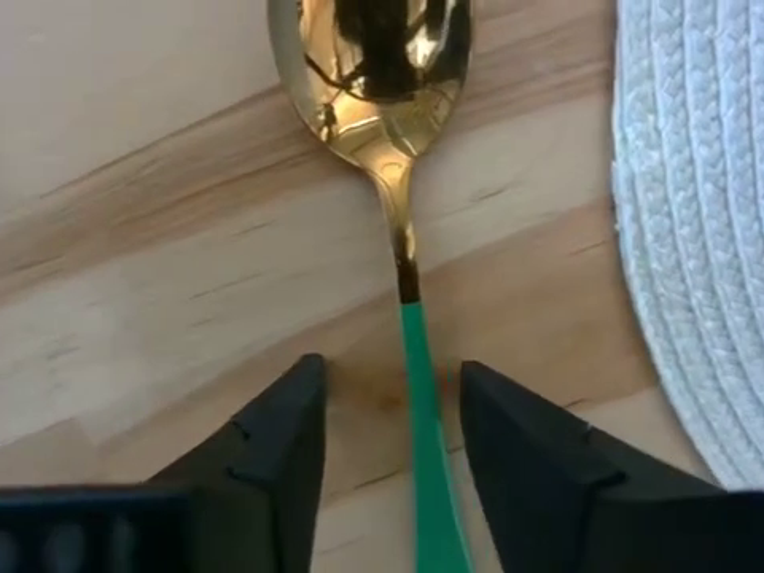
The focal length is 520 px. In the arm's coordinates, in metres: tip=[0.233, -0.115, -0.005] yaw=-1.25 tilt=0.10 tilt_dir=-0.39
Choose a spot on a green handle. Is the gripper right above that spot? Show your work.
Green handle: pixel (419, 397)
Where the gripper would land: (397, 381)
Offset right in the image ≈ 0.004 m
Offset up in the image ≈ 0.000 m
Image right, in the arm's axes = (cos(yaw), sin(yaw)) = (cos(-1.25), sin(-1.25)) = (0.315, -0.949)
Image up, in the arm's axes = (-sin(yaw), cos(yaw)) = (0.949, 0.315)
Move = offset right × image right + offset up × image up = 0.004 × (0.315, -0.949) + 0.000 × (0.949, 0.315) = (0.001, -0.004) m
Target = tip + move = (0.233, -0.115) + (0.001, -0.004) = (0.234, -0.119) m
Length of the move = √(0.001² + (-0.004)²) = 0.004 m
Lined up (within 0.02 m)? 0.004 < 0.02, so yes
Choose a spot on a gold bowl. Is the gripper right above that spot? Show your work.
Gold bowl: pixel (378, 64)
Where the gripper would land: (397, 381)
Offset right in the image ≈ -0.006 m
Offset up in the image ≈ 0.062 m
Image right, in the arm's axes = (cos(yaw), sin(yaw)) = (cos(-1.25), sin(-1.25)) = (0.315, -0.949)
Image up, in the arm's axes = (-sin(yaw), cos(yaw)) = (0.949, 0.315)
Move = offset right × image right + offset up × image up = -0.006 × (0.315, -0.949) + 0.062 × (0.949, 0.315) = (0.057, 0.025) m
Target = tip + move = (0.233, -0.115) + (0.057, 0.025) = (0.290, -0.090) m
Length of the move = √(0.057² + 0.025²) = 0.062 m
Lined up (within 0.02 m)? 0.062 ≥ 0.02, so no
